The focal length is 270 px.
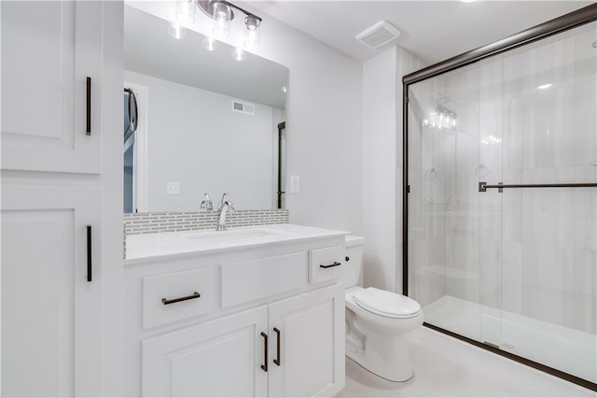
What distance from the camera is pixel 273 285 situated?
1127mm

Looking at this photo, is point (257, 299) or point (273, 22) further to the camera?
point (273, 22)

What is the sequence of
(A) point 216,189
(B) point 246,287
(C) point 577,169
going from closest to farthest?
(B) point 246,287 < (A) point 216,189 < (C) point 577,169

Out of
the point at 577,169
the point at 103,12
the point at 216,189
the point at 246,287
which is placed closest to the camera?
the point at 103,12

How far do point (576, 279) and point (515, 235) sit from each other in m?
0.46

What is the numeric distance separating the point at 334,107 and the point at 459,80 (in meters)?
1.17

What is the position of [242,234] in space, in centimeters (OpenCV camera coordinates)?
(-32, 20, 153)

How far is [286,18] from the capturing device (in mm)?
1896

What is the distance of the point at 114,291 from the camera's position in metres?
0.77

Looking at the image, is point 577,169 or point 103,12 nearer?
point 103,12

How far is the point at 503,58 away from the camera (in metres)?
2.14

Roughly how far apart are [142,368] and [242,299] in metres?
0.36

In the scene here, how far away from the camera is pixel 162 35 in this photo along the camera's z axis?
1.45 meters

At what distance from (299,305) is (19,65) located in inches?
46.7

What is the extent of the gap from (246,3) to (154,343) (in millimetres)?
1903

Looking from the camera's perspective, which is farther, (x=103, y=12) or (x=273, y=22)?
(x=273, y=22)

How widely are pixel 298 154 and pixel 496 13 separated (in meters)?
1.67

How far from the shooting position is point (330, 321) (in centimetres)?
135

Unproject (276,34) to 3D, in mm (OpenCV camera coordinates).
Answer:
(-153, -1149, 1903)

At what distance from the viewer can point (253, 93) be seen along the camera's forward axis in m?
1.82

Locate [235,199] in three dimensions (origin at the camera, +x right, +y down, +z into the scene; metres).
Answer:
(-0.40, 0.00, 1.72)

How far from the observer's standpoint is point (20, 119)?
651 mm

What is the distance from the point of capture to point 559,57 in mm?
2047
